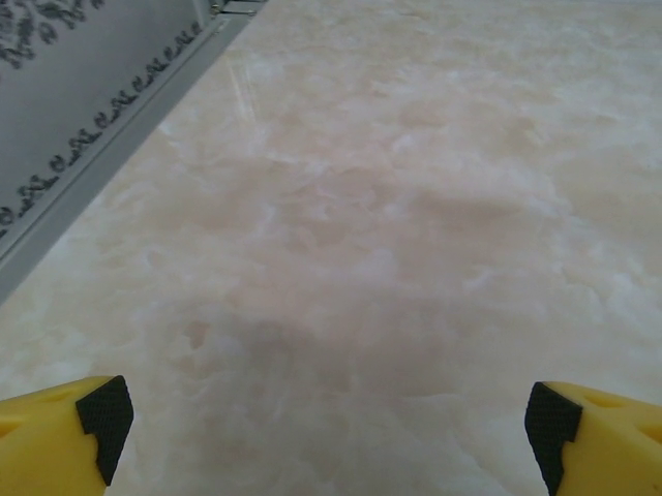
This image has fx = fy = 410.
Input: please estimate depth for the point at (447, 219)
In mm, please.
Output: About 219 mm from the camera.
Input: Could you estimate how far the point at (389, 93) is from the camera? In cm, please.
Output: Around 29.2 cm.
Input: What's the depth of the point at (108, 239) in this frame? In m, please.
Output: Roughly 0.232 m.
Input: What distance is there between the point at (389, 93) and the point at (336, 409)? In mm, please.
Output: approx 223 mm
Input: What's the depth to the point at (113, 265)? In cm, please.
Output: Roughly 22.0 cm.
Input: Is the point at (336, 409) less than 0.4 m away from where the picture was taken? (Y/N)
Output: Y
